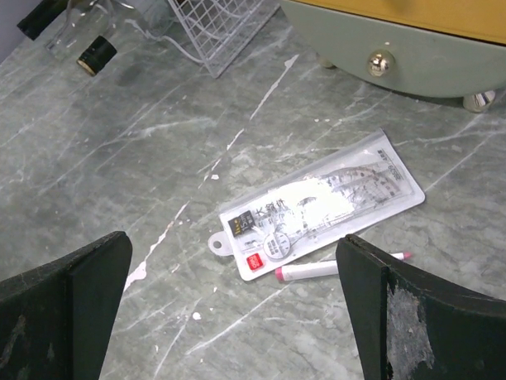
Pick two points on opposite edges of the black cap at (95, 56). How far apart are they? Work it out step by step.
Real span ≈ 4.4 cm
Opposite edges: (85, 68), (108, 43)
Apparent span = sqrt((108 - 85)^2 + (68 - 43)^2) = 34 px
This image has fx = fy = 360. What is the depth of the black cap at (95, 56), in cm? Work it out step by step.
Distance = focal length * real span / apparent span = 360 * 4.4 / 34 = 46.6 cm
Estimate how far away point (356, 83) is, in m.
0.377
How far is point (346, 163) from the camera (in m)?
0.340
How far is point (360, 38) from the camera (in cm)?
30.7
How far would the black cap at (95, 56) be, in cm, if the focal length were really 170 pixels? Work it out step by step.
Distance = focal length * real span / apparent span = 170 * 4.4 / 34 = 22.0 cm
